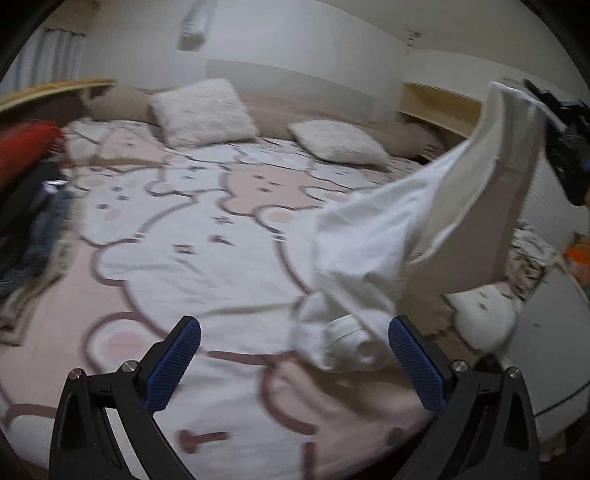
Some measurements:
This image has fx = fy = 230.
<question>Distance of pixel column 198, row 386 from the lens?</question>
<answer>About 0.150m.</answer>
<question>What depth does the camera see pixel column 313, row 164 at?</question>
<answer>Pixel column 313, row 164 sits about 0.744m away.</answer>
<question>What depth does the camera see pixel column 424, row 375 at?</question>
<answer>Its depth is about 0.067m.</answer>
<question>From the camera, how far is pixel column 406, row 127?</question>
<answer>It's roughly 1.325m from the lens.</answer>
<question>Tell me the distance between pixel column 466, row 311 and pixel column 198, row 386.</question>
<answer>Close to 0.380m.</answer>
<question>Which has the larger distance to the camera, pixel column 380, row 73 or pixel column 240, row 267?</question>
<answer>It's pixel column 380, row 73.</answer>
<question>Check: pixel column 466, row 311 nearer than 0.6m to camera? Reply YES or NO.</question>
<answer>YES</answer>
